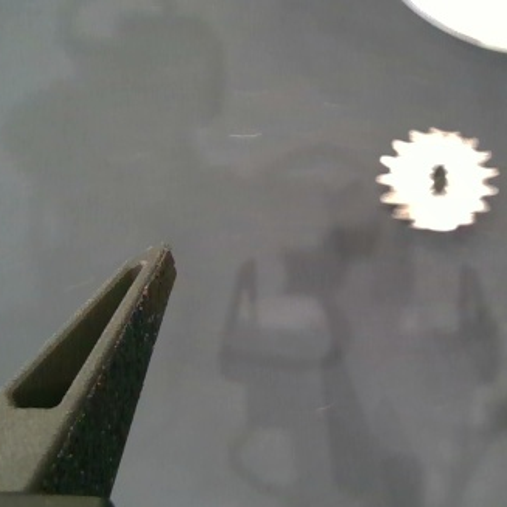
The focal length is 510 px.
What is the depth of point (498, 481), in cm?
25.2
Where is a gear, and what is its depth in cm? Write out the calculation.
Position in the image: (436, 179)
Opposite edges: (431, 230), (443, 131)
Size in the image = √((443 - 431)² + (230 - 131)²) = 100 px
Real size ≈ 4.3 cm
Depth = focal length · real size / size in the image = 510 · 4.3 / 100 = 21.9 cm
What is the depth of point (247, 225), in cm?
24.0
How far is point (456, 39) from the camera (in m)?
0.234
